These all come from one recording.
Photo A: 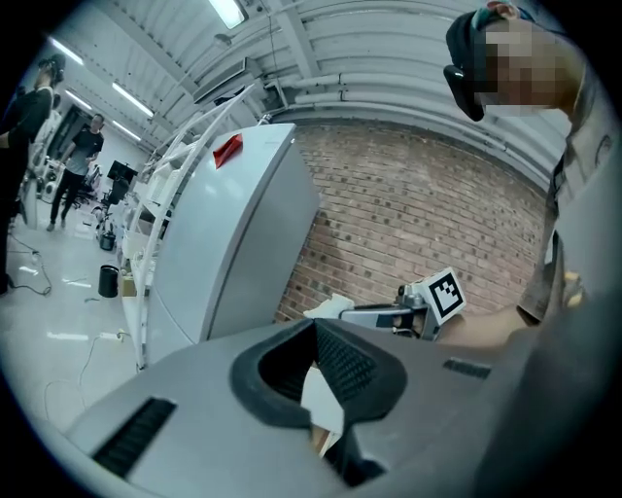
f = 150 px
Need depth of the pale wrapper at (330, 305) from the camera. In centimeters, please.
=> 21.4 cm.
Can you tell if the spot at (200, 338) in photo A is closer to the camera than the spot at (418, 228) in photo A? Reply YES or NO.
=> YES.
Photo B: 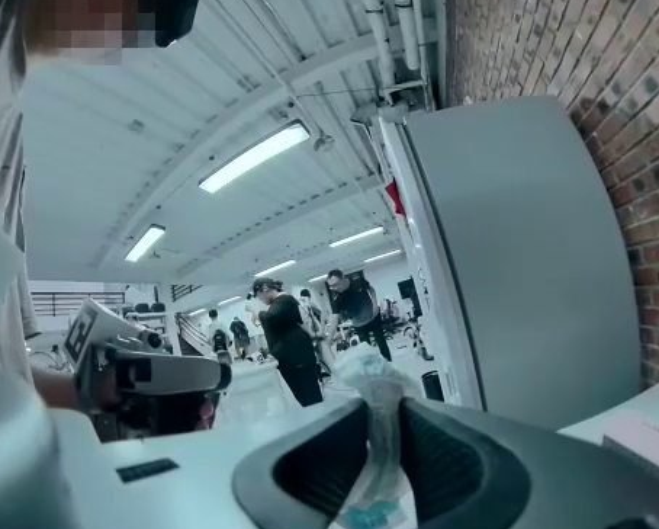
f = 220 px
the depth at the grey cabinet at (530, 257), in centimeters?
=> 35.9 cm.
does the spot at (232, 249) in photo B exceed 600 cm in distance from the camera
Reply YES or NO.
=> NO.
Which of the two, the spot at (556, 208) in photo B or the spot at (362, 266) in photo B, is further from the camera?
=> The spot at (362, 266) in photo B.
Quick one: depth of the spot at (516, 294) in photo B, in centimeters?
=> 36.4 cm.
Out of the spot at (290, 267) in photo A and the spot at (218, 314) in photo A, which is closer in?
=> The spot at (218, 314) in photo A.
